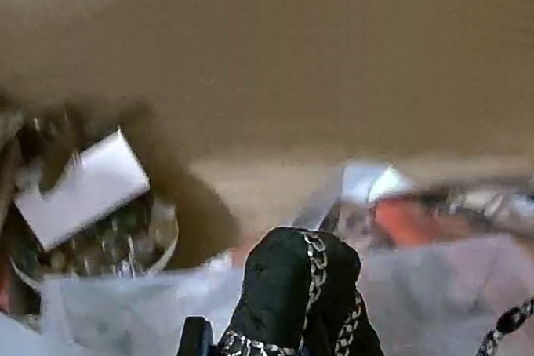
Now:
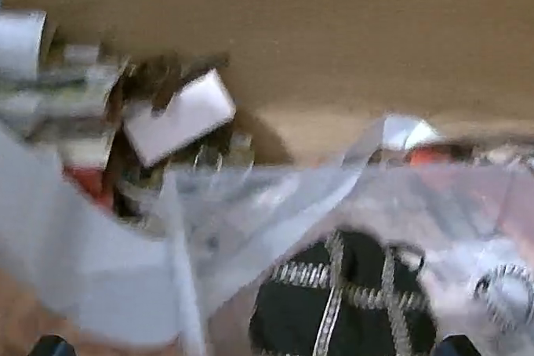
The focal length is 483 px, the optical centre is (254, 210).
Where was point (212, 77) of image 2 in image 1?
[121, 139]
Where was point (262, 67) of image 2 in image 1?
[193, 113]
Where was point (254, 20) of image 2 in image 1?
[181, 57]
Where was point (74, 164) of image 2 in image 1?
out of view
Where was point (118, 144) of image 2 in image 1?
[11, 224]
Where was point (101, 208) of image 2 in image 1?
out of view
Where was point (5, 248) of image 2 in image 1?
out of view
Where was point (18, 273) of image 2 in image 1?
out of view
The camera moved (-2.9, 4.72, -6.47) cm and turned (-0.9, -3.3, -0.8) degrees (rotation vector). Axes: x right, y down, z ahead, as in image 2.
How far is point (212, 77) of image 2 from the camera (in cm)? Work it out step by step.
Match in image 1: (121, 139)
Lens distortion: too large to triangulate
Estimated depth: about 32.0 cm
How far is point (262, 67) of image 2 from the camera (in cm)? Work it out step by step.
Match in image 1: (193, 113)
Lens distortion: small
Corrected for the turn = (193, 113) rotated by (0.9, 3.3, 0.8) degrees = (222, 105)
Disparity in x = 222 - 262 = -40 px
Pixels from centre = 222 - 254 = -32 px
Depth = (focal length * move right - pixels from centre * move ahead) / disparity = (483 * (-2.9) - (-32) * (-6.47)) / (-40) = (-1400.7 - 207.04) / (-40) = -1607.74 / (-40) = 40.2 cm
